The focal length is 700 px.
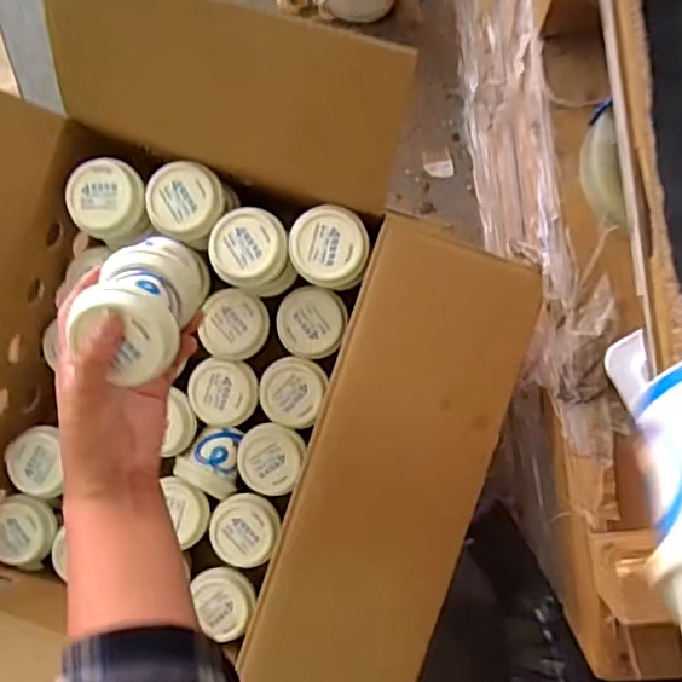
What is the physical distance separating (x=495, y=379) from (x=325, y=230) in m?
0.199

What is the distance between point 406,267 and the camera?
603 mm

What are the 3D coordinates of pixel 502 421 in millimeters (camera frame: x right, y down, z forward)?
(144, 72, 627)

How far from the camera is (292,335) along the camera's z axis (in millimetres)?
693

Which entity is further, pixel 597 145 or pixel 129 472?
pixel 597 145

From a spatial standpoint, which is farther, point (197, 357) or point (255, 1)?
point (255, 1)

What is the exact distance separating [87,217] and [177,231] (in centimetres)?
8.1

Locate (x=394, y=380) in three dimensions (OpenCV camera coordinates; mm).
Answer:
(48, 35, 620)

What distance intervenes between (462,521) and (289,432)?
7.37 inches

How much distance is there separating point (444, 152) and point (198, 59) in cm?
76.2

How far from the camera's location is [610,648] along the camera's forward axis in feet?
1.878

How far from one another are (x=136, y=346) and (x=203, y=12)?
0.865ft

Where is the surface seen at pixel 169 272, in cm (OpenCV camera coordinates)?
(-12.3, -4.9, 50.8)

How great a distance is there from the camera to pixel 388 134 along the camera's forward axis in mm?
548

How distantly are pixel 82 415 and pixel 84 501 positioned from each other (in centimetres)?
5.4

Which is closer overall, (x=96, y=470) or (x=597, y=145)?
(x=96, y=470)

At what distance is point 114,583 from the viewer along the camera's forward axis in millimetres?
431

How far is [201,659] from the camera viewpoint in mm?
417

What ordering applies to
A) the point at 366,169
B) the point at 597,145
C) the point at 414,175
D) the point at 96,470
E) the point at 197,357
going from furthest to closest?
1. the point at 414,175
2. the point at 197,357
3. the point at 366,169
4. the point at 597,145
5. the point at 96,470

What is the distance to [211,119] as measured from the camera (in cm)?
59.9

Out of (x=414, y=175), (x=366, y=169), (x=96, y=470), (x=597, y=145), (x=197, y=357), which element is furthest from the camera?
(x=414, y=175)

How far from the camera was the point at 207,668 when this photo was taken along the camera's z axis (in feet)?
1.365

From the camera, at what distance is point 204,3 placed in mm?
525
